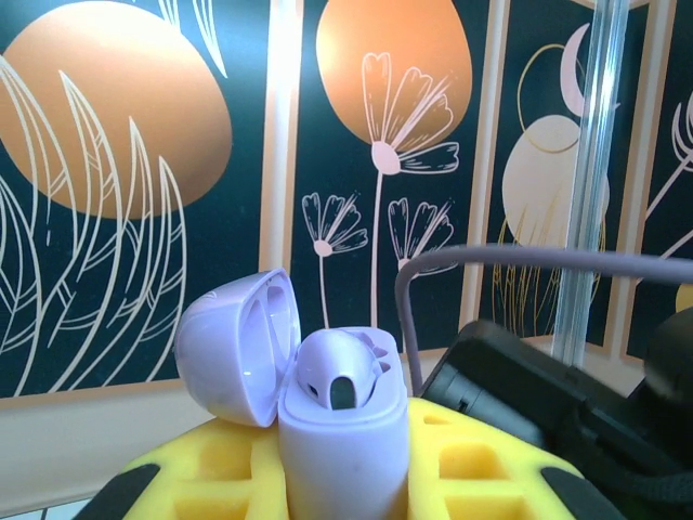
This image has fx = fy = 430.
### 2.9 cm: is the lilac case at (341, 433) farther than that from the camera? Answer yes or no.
yes

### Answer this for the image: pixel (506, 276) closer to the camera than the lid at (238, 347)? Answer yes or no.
no

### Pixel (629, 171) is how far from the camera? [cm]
It's roughly 75.7 cm from the lens.

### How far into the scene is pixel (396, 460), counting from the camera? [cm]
Estimated at 6.0 cm.

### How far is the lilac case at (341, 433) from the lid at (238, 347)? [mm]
Approximately 19 mm.

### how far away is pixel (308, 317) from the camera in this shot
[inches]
It's about 23.6 in away.

